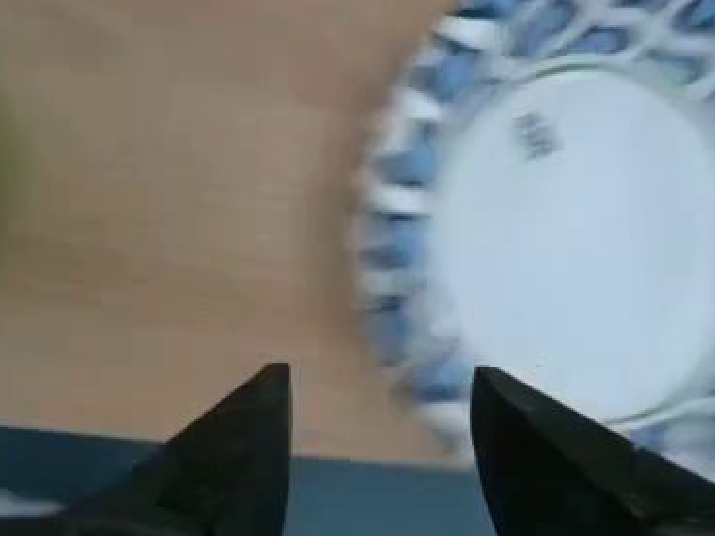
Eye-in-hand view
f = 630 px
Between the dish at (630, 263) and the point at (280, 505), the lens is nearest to the point at (280, 505).
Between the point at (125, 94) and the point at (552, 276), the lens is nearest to the point at (125, 94).
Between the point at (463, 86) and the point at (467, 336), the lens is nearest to the point at (463, 86).
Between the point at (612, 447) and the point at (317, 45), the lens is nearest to the point at (612, 447).
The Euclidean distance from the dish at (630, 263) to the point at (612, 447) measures 19.6 centimetres.
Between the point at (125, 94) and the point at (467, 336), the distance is 15.2 centimetres.
